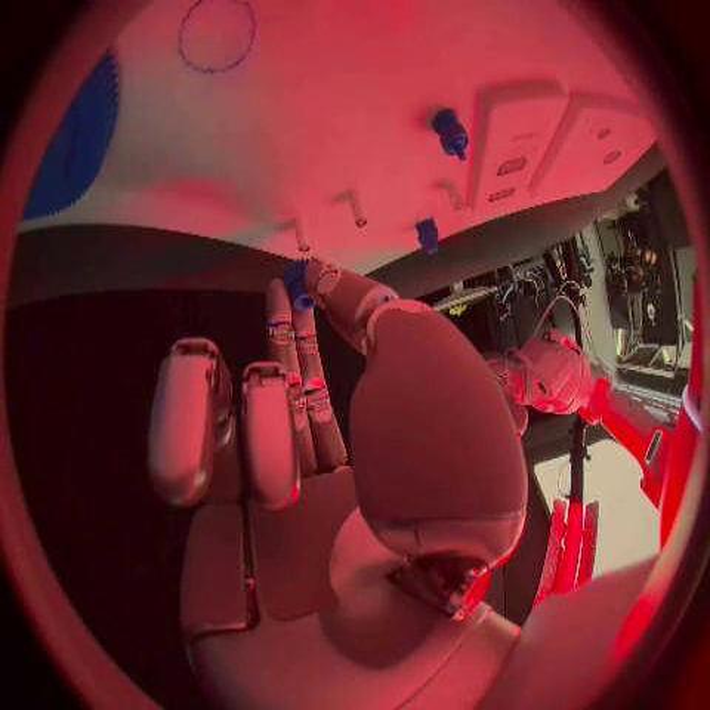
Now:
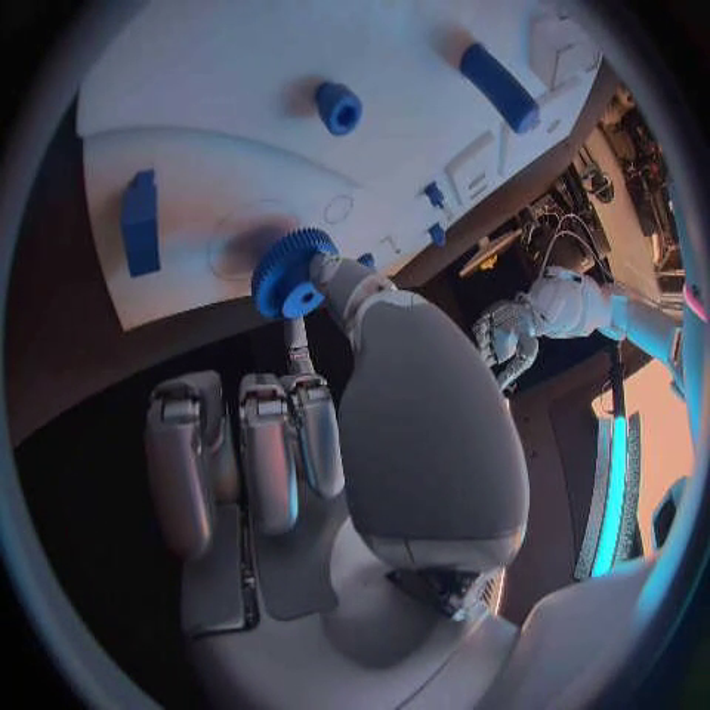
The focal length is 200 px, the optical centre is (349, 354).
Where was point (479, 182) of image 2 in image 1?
[510, 178]
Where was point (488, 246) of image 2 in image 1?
[461, 292]
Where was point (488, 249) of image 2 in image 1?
[460, 296]
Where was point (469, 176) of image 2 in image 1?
[506, 150]
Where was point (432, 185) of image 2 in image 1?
[452, 118]
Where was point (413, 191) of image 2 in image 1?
[417, 102]
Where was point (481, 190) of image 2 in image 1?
[504, 196]
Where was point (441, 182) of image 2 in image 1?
[465, 129]
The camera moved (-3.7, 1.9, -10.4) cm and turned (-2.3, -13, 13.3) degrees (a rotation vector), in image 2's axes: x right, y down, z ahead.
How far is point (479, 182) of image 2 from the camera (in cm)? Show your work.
In image 1: (510, 178)
Lens distortion: too large to triangulate
Depth by eye ≈ 17.5 cm
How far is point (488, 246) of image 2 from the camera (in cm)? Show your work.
In image 1: (461, 292)
Lens distortion: too large to triangulate
Depth by eye ≈ 125.0 cm
